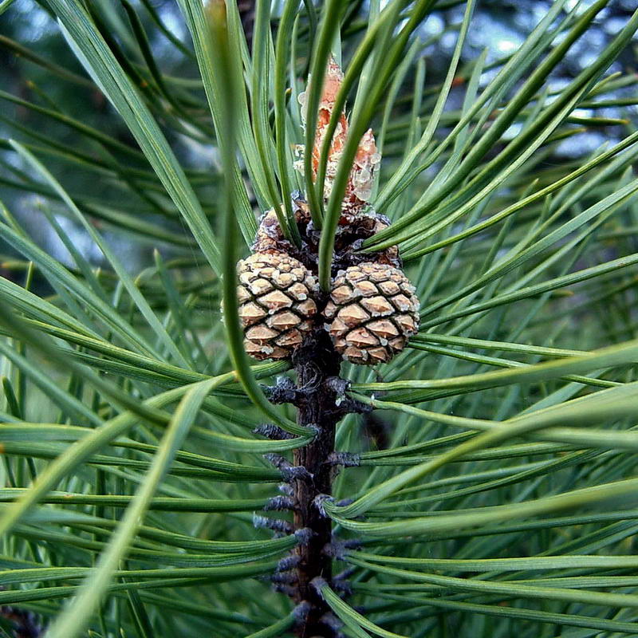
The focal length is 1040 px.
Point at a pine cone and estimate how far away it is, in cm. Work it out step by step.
Position in the image: (274, 304)
Endpoints: (274, 358), (275, 252)
Apparent size = √((275 − 274)² + (358 − 252)²) = 106 px
True size ≈ 1.5 cm
Depth = focal length × true size ÷ apparent size = 1040 × 1.5 ÷ 106 = 14.7 cm
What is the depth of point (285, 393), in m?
0.15
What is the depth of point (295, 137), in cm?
17.8
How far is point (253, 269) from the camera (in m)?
0.15
